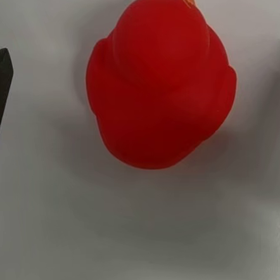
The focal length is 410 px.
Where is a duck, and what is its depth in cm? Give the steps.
Location: (161, 84)
Edge pixels: (117, 21), (197, 147)
Apparent size = sqrt((197 - 117)**2 + (147 - 21)**2) = 149 px
Real size ~ 4.4 cm
Distance = focal length * real size / apparent size = 410 * 4.4 / 149 = 12.1 cm
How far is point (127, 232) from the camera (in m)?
0.138
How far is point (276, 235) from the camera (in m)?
0.131
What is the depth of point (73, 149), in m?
0.146
